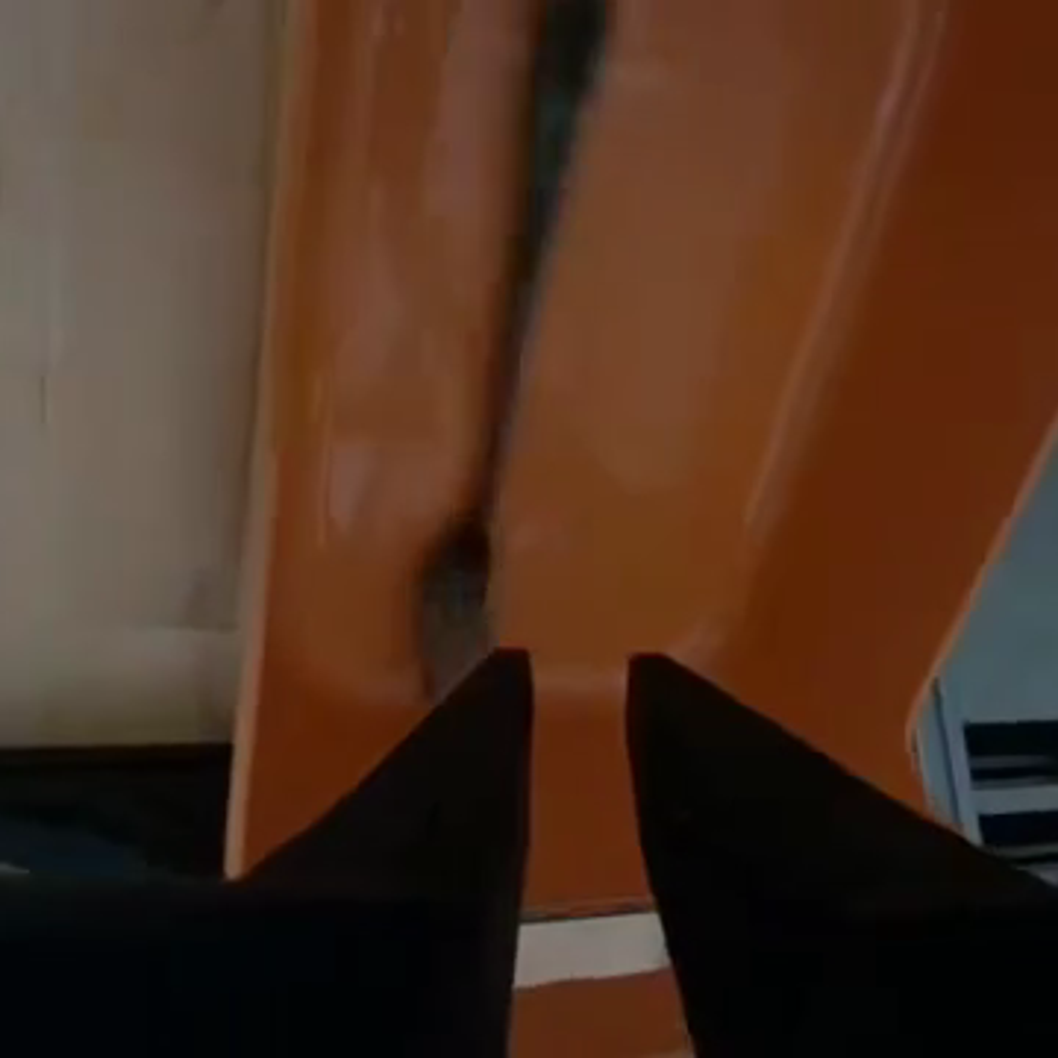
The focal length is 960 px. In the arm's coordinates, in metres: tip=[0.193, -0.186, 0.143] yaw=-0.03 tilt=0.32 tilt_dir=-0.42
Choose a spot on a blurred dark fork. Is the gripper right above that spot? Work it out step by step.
Blurred dark fork: pixel (545, 177)
Going straight down, the gripper lands at: (364, 345)
Gap right in the picture ~ 0.048 m
Gap up in the picture ~ 0.039 m
Picture right, in the arm's axes = (cos(yaw), sin(yaw)) = (cos(-0.03), sin(-0.03)) = (1.000, -0.030)
Picture up, in the arm's axes = (-sin(yaw), cos(yaw)) = (0.030, 1.000)
Move = gap right * picture right + gap up * picture up = 0.048 * (1.000, -0.030) + 0.039 * (0.030, 1.000) = (0.049, 0.038) m
New position = tip + move = (0.193, -0.186) + (0.049, 0.038) = (0.242, -0.148) m
Distance to move = sqrt(0.049**2 + 0.038**2) = 0.062 m
Lined up (within 0.02 m)? 0.062 >= 0.02, so no
